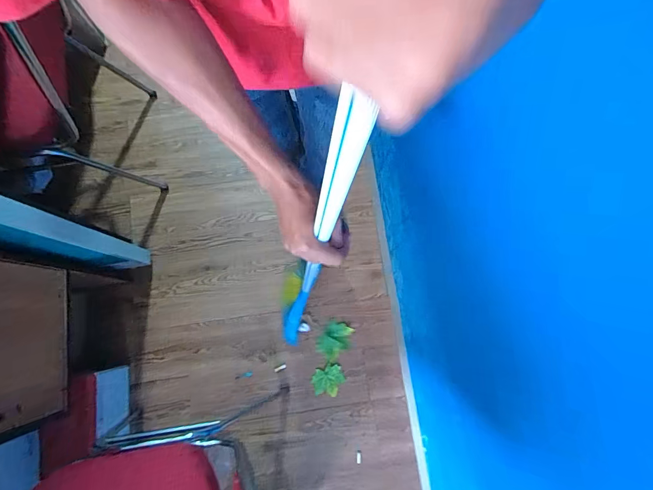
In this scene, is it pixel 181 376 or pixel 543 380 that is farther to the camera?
pixel 181 376

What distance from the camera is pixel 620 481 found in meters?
0.440

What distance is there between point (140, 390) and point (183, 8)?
120.6cm

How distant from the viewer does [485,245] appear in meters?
0.672

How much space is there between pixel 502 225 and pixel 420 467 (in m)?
0.879

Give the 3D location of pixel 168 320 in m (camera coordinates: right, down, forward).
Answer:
(-0.558, 0.268, 1.218)

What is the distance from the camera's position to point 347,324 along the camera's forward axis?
1219mm

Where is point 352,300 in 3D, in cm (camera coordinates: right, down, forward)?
(9.3, 20.0, 124.2)

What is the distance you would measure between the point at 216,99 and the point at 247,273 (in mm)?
962

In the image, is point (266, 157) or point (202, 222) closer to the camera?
point (266, 157)

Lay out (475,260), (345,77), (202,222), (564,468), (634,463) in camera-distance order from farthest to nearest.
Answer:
(202,222), (475,260), (564,468), (634,463), (345,77)

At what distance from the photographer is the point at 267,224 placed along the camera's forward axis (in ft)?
4.224

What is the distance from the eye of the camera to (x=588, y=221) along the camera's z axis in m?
0.481

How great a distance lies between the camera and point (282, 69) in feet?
1.471

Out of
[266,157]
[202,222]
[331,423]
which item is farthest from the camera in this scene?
[202,222]

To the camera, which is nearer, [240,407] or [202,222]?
[240,407]

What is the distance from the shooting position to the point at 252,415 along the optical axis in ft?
3.753

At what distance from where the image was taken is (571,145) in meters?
0.500

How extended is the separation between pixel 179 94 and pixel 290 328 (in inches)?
35.93

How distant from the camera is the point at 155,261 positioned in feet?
4.100

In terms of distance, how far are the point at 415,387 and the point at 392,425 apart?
186 millimetres

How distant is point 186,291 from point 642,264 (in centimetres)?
122.4

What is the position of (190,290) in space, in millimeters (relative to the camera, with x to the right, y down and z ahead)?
(-495, 164, 1249)
